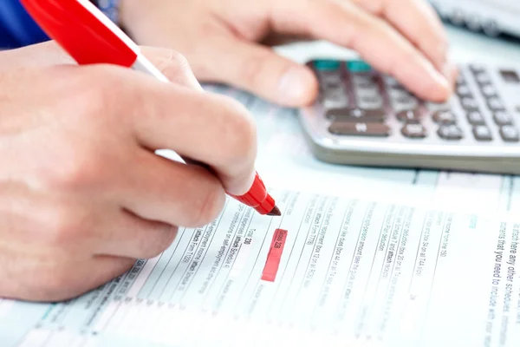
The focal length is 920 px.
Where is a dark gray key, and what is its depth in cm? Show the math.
Position in the image: (360, 129)
Edge pixels: (328, 127), (390, 132)
Size in the image = √((390 - 328)² + (132 - 127)²) = 62 px
True size ≈ 2.8 cm
Depth = focal length · true size / size in the image = 920 · 2.8 / 62 = 41.5 cm
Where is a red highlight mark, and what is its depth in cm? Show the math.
Position in the image: (274, 256)
Edge pixels: (267, 280), (282, 229)
Size in the image = √((282 - 267)² + (280 - 229)²) = 53 px
True size ≈ 2.0 cm
Depth = focal length · true size / size in the image = 920 · 2.0 / 53 = 34.7 cm
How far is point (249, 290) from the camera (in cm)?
32.5
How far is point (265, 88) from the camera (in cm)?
45.4
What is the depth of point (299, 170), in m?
0.406
